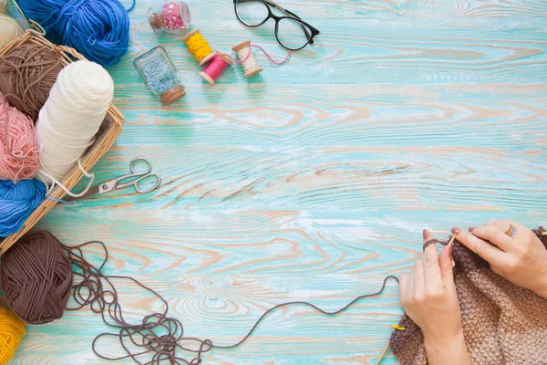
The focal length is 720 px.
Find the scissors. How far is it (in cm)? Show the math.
Pixel: (125, 184)
Edge pixels: (65, 200), (155, 172)
Apparent span = sqrt((155 - 65)**2 + (200 - 172)**2) = 94 px
Real span ~ 13.2 cm
Depth = focal length * real span / apparent span = 720 * 13.2 / 94 = 101.1 cm
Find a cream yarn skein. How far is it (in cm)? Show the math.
Pixel: (72, 118)
Edge pixels: (46, 183), (93, 62)
Apparent span = sqrt((93 - 46)**2 + (183 - 62)**2) = 130 px
Real span ~ 15.9 cm
Depth = focal length * real span / apparent span = 720 * 15.9 / 130 = 88.1 cm
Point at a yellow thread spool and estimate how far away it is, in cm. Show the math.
Pixel: (199, 46)
Edge pixels: (190, 32), (208, 61)
Apparent span = sqrt((208 - 190)**2 + (61 - 32)**2) = 34 px
Real span ~ 4.8 cm
Depth = focal length * real span / apparent span = 720 * 4.8 / 34 = 101.6 cm
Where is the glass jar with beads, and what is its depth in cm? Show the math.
Pixel: (159, 75)
Edge pixels: (146, 52), (176, 100)
Apparent span = sqrt((176 - 146)**2 + (100 - 52)**2) = 57 px
Real span ~ 7.9 cm
Depth = focal length * real span / apparent span = 720 * 7.9 / 57 = 99.8 cm
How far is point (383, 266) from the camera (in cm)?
101.5
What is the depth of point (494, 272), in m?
0.97
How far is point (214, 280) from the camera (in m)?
1.01
